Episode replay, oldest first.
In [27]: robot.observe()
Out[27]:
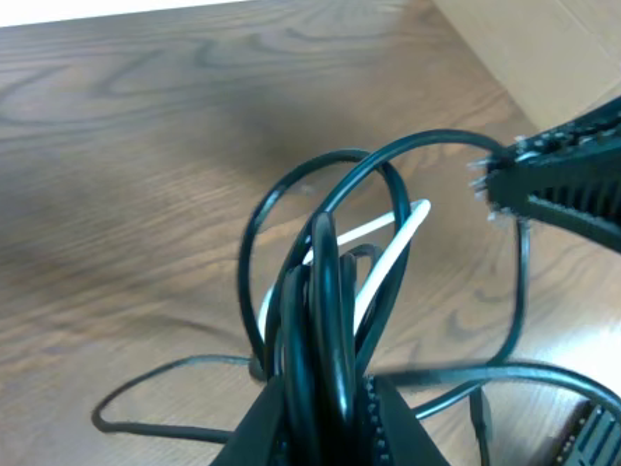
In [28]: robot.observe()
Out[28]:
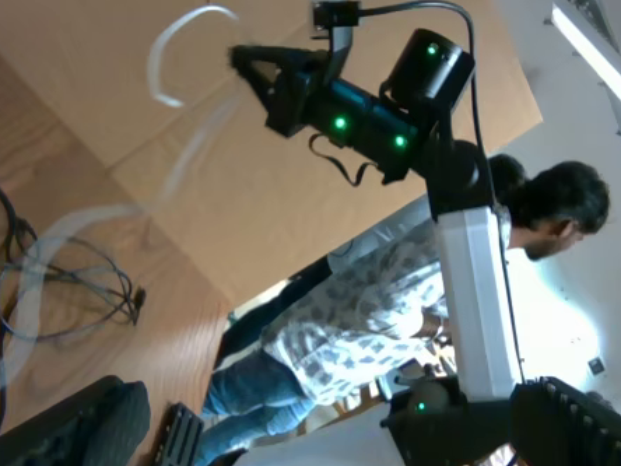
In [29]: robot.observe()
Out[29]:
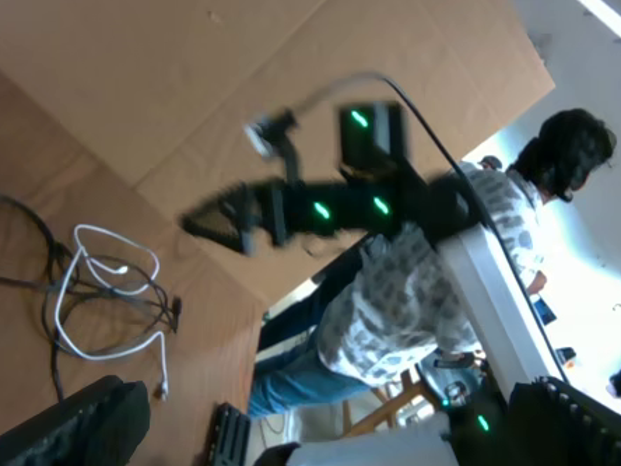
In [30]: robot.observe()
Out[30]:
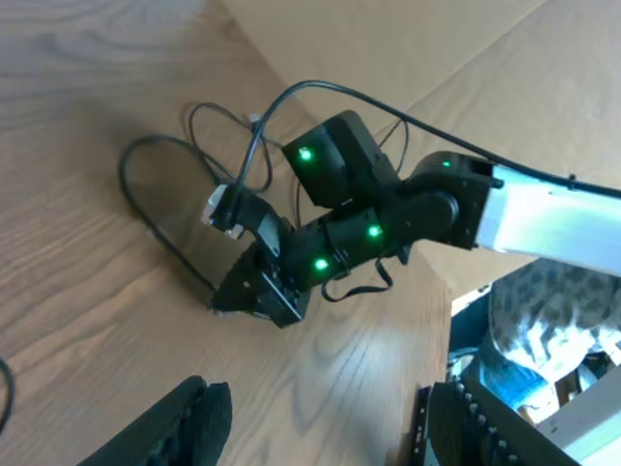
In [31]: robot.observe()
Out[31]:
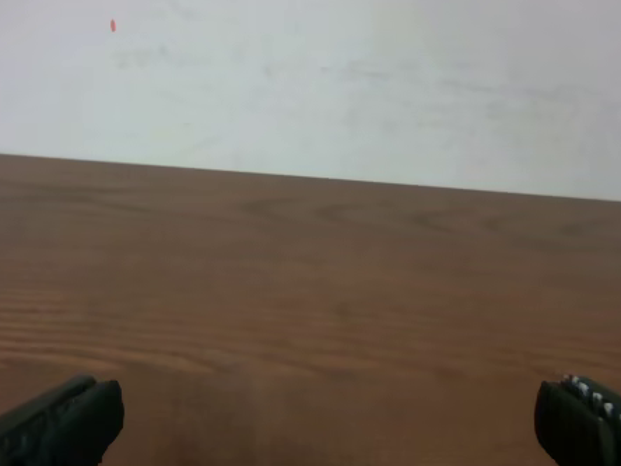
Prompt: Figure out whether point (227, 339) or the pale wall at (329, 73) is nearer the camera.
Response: point (227, 339)

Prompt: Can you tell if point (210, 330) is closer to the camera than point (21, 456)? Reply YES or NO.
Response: NO

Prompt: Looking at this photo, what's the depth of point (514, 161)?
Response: approx. 62.7 centimetres

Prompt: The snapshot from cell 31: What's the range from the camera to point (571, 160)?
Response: approx. 62.9 centimetres

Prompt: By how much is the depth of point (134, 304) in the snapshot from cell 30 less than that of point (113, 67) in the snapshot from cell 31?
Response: 13.2 centimetres

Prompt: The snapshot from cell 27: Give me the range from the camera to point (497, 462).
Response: approx. 49.0 centimetres

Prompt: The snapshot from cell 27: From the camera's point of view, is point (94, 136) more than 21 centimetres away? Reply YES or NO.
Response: YES

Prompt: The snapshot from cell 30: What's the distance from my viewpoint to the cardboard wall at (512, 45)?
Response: approx. 76.2 centimetres

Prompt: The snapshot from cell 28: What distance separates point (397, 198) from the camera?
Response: approx. 94.6 centimetres

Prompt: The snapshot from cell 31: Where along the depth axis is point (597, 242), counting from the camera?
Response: approx. 54.4 centimetres

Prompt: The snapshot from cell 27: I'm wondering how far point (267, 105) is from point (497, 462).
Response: approx. 50.9 centimetres

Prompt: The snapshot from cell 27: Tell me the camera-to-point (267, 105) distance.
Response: approx. 59.9 centimetres

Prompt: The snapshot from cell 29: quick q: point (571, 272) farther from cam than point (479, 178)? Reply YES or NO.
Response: YES

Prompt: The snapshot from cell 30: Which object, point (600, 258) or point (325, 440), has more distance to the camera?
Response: point (325, 440)

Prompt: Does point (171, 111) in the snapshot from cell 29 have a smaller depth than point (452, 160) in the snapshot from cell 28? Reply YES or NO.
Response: NO

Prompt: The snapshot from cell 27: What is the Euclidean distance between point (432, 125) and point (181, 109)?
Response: approx. 39.2 centimetres

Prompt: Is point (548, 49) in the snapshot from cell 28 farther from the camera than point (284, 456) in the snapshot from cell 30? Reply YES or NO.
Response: YES

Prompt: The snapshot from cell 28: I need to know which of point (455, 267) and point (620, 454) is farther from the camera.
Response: point (455, 267)

